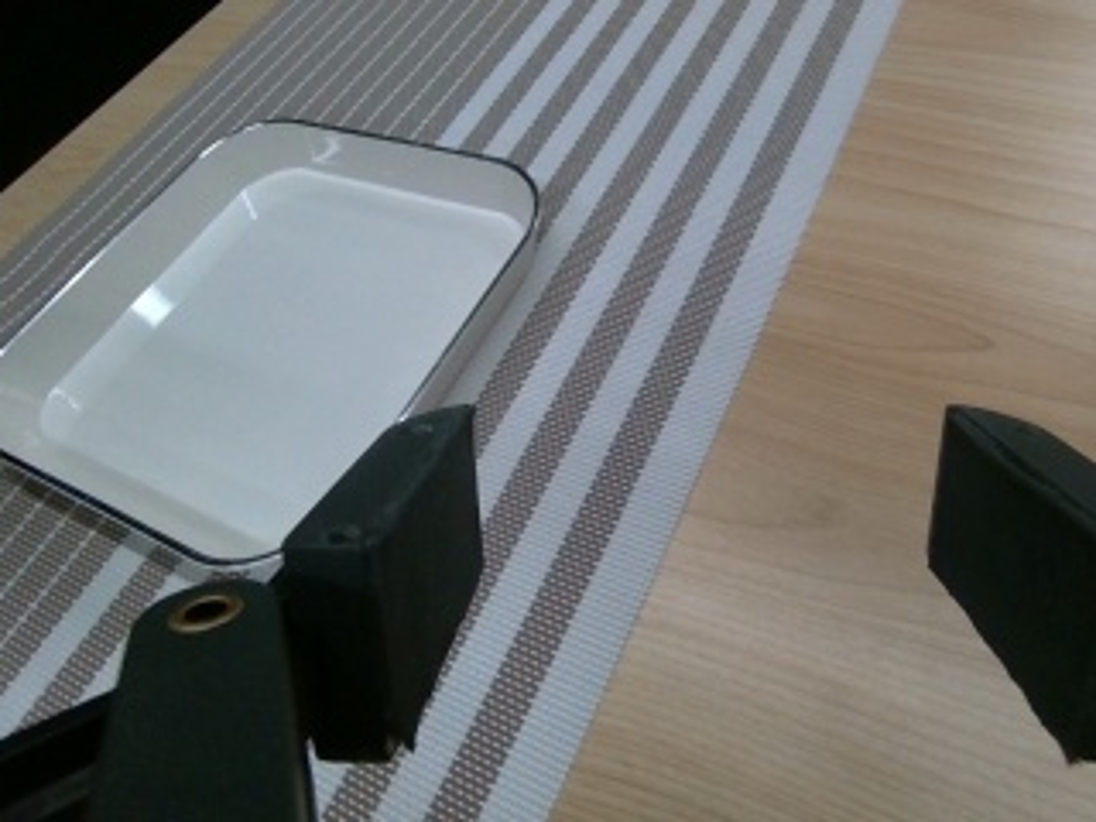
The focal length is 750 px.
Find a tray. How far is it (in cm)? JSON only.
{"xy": [272, 320], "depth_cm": 25.1}
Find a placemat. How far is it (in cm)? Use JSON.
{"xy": [669, 107], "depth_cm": 27.7}
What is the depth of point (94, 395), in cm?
24.7
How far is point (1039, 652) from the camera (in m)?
0.079
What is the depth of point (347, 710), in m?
0.070
